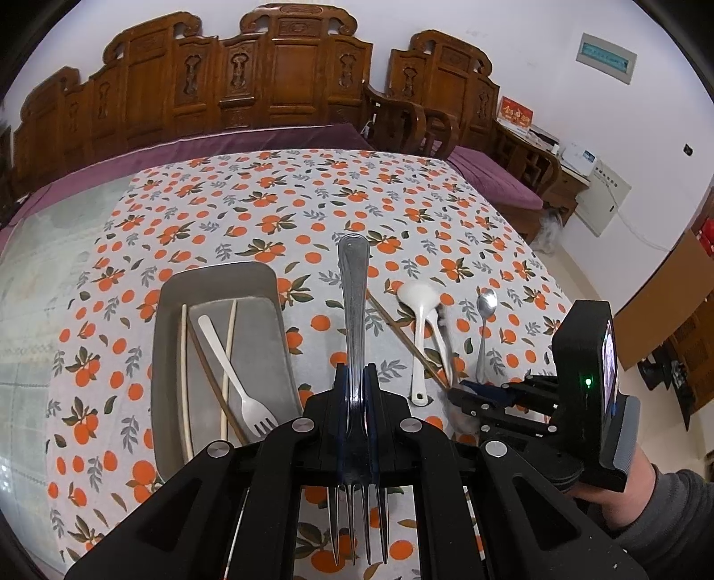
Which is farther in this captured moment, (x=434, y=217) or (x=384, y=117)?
(x=384, y=117)

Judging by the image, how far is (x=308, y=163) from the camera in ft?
1.769

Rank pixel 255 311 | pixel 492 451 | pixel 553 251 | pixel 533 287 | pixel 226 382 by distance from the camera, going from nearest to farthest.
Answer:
1. pixel 492 451
2. pixel 226 382
3. pixel 255 311
4. pixel 533 287
5. pixel 553 251

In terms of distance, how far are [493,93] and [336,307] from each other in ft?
5.508

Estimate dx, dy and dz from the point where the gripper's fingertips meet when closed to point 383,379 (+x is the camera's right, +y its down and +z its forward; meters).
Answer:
(0.028, 0.042, 0.139)

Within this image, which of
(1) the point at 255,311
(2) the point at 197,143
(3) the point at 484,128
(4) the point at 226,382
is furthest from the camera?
(3) the point at 484,128

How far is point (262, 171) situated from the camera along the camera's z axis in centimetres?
49.2

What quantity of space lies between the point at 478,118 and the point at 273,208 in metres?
1.459

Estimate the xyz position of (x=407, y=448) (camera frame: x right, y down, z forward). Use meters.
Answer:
(0.015, 0.044, 0.074)

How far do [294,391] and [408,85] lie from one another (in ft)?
4.735

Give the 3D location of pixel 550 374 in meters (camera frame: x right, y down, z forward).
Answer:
(0.272, 0.100, 0.305)

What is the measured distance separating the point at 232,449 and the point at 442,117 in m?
0.989

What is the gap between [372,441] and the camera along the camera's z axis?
77 millimetres

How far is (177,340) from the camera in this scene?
0.242m

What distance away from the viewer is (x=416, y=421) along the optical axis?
8.1 centimetres

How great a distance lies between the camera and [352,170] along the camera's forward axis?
549 millimetres

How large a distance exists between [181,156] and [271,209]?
2.311ft

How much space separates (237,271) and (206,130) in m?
1.104

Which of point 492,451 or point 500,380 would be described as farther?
point 500,380

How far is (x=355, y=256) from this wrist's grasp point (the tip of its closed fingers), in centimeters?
6.4

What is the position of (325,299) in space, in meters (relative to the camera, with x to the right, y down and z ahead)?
(-0.037, -0.005, 0.318)

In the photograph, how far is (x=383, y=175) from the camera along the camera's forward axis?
1.832 feet

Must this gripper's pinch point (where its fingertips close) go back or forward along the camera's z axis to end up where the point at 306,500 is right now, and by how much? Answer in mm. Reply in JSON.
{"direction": "forward", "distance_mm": 53}

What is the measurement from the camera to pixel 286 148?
851 millimetres

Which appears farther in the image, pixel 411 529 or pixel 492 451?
pixel 411 529

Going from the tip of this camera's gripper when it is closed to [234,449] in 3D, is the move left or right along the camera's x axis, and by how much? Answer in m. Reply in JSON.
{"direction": "left", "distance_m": 0.036}

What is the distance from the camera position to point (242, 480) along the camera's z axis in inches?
2.54
